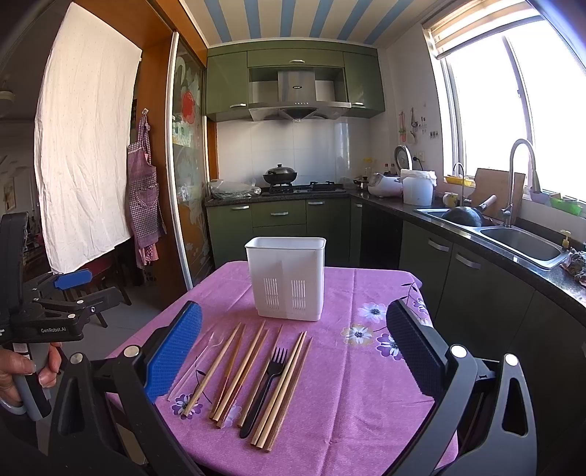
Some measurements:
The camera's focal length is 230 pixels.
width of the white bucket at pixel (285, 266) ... 13.5 cm
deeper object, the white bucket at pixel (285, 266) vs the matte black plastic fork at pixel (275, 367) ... The white bucket
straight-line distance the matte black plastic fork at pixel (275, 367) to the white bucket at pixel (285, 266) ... 17.4 cm
